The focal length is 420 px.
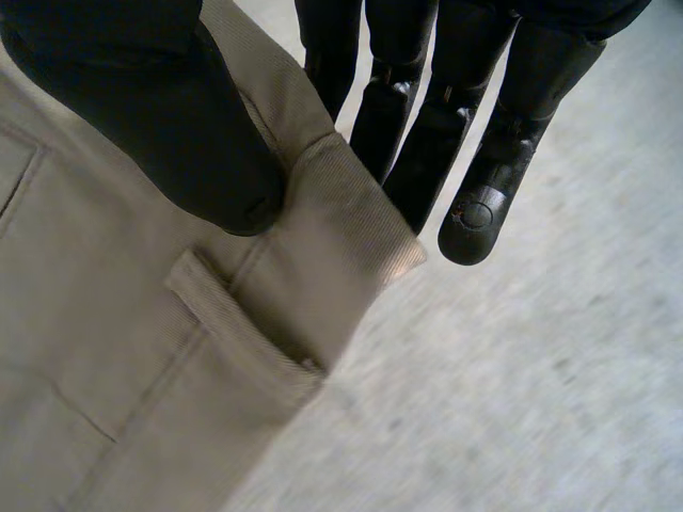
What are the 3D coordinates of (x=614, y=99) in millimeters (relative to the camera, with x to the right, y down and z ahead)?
(520, -288, 783)

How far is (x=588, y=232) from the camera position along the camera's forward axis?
26.57 inches

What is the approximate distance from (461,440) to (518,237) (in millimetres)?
310

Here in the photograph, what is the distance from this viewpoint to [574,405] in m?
0.57

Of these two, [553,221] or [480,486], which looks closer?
[480,486]

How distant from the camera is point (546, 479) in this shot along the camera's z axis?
533 millimetres

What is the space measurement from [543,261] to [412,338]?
25.0 centimetres

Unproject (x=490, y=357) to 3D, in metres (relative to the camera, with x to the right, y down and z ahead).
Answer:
(0.209, 0.145, 0.575)

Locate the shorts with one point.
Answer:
(151,373)

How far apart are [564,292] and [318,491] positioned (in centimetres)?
44.7

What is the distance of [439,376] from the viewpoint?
0.55 metres

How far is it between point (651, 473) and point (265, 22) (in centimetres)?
86.0

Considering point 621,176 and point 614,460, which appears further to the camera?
point 621,176

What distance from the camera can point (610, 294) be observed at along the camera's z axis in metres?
0.64

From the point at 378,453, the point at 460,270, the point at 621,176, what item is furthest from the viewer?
the point at 621,176

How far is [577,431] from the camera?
56.2 centimetres

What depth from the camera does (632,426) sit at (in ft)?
1.90

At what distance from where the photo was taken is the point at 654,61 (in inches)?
32.94
